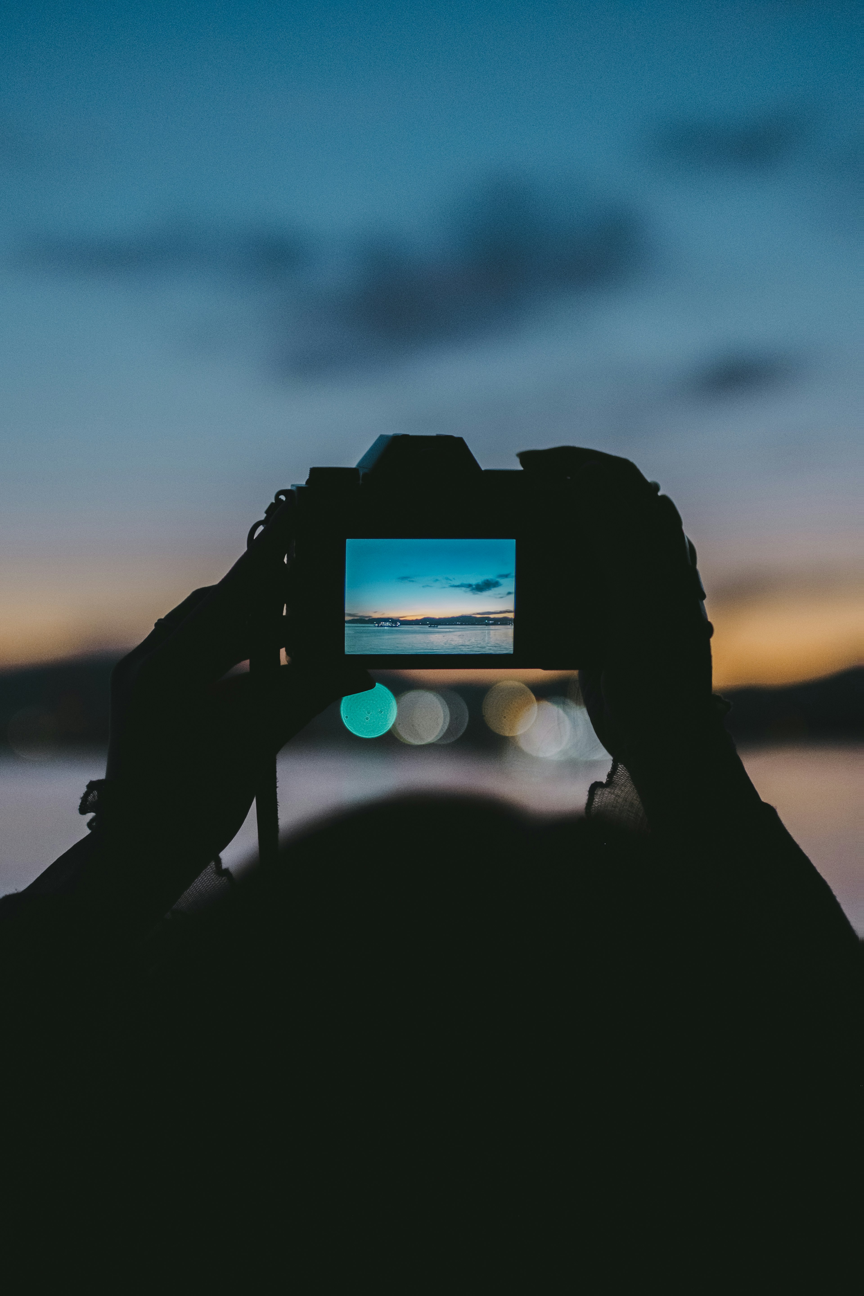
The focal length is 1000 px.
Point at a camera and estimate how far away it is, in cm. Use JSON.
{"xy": [439, 564], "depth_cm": 37.0}
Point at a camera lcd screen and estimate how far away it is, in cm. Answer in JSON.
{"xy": [429, 596], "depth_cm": 37.0}
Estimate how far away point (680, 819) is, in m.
0.342
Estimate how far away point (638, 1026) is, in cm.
37.4
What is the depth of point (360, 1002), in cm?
41.2
